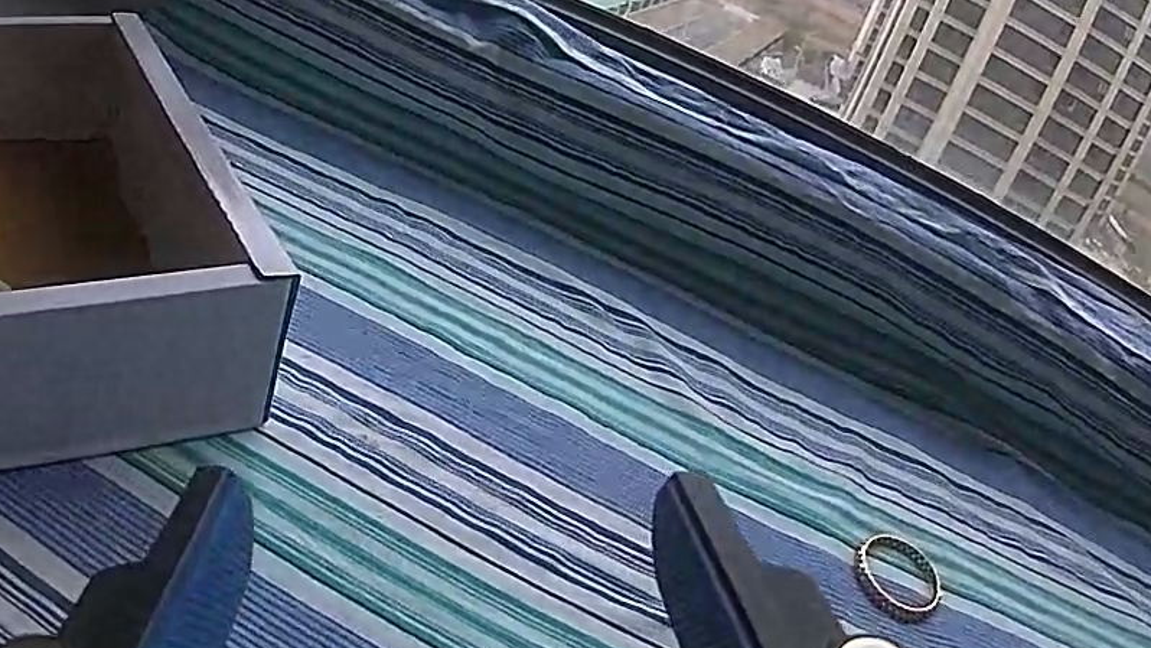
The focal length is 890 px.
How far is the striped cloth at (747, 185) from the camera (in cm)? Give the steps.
Actual span: about 15.0 cm
Opposite edges: (694, 294), (777, 127)
Apparent span = sqrt((777 - 694)^2 + (294 - 127)^2) = 186 px
Distance from the camera = focal length * actual span / apparent span = 890 * 15.0 / 186 = 71.8 cm
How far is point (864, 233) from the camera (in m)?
0.630
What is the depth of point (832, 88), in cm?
78.6
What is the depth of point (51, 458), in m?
0.380
